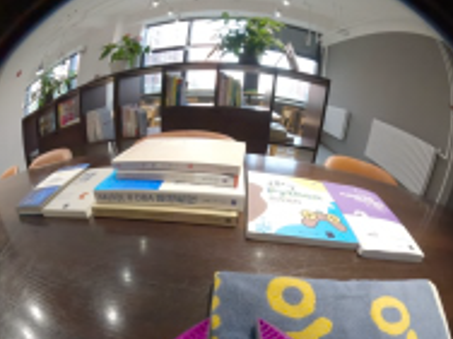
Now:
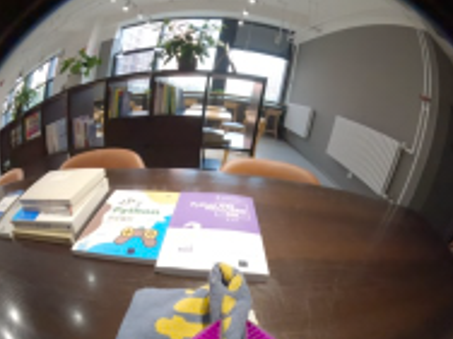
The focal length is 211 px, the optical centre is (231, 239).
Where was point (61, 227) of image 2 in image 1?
[219, 202]
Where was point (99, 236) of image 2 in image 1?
[279, 218]
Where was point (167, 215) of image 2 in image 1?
[331, 201]
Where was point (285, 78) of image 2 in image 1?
hidden
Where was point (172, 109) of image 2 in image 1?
[237, 102]
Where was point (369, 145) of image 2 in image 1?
[407, 149]
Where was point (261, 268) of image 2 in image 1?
[419, 251]
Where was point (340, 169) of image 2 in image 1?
hidden
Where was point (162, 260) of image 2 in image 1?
[364, 244]
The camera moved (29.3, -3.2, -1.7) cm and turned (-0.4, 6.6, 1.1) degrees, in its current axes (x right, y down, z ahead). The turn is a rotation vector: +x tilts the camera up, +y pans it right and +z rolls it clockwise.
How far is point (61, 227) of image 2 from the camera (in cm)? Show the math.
Match in image 1: (219, 202)
Lens distortion: too large to triangulate
Depth ≈ 32.5 cm
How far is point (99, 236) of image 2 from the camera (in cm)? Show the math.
Match in image 1: (279, 218)
Lens distortion: too large to triangulate
Depth ≈ 35.3 cm
